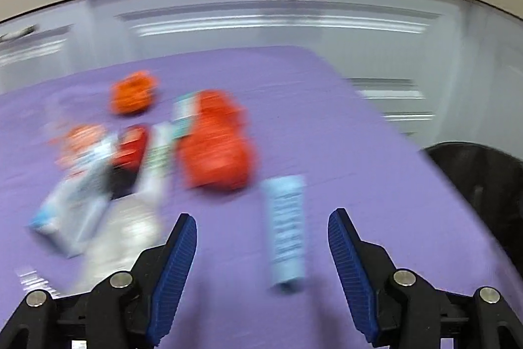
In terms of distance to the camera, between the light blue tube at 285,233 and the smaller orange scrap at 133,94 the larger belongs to the smaller orange scrap.
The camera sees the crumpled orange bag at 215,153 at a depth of 0.197 meters.
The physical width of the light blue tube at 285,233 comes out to 0.023 meters.
